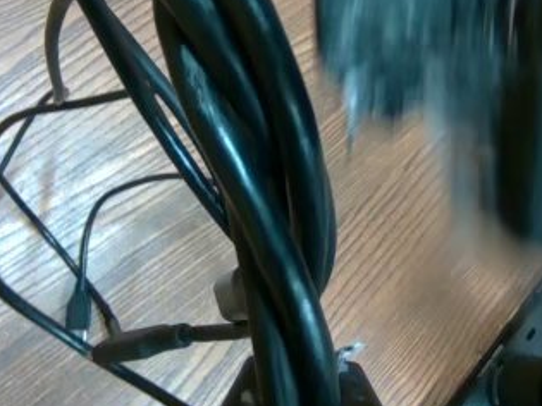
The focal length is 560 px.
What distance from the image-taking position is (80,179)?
0.450m

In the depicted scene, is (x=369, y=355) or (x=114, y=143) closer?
(x=114, y=143)

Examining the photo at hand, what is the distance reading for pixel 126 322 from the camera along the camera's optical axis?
442mm

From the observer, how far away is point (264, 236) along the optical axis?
6.8cm

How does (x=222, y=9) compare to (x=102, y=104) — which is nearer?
(x=222, y=9)

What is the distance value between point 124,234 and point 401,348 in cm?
27.5

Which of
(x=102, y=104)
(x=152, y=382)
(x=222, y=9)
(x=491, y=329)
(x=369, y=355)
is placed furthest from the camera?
(x=491, y=329)

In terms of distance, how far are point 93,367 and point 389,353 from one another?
0.854 feet

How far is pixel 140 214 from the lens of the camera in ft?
1.517

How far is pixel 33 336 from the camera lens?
41.7 centimetres

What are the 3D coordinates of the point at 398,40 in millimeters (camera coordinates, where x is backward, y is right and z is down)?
(-67, 16, -20)

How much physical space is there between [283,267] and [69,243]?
0.400m

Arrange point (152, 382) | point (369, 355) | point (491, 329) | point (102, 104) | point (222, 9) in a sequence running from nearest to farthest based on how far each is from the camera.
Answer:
1. point (222, 9)
2. point (152, 382)
3. point (102, 104)
4. point (369, 355)
5. point (491, 329)

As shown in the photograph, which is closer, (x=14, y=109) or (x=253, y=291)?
(x=253, y=291)

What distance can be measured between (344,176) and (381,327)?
0.148 m

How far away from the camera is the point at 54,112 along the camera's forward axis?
0.454m

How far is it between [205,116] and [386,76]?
0.077 ft

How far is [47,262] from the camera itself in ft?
1.411

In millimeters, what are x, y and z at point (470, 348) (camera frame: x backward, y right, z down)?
(-555, 203, 147)

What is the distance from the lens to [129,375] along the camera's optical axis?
1.428 ft

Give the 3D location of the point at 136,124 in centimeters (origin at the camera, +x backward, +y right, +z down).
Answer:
(-47.6, -11.1, -6.6)

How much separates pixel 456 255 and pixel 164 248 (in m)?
0.300

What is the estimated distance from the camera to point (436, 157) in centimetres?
58.8
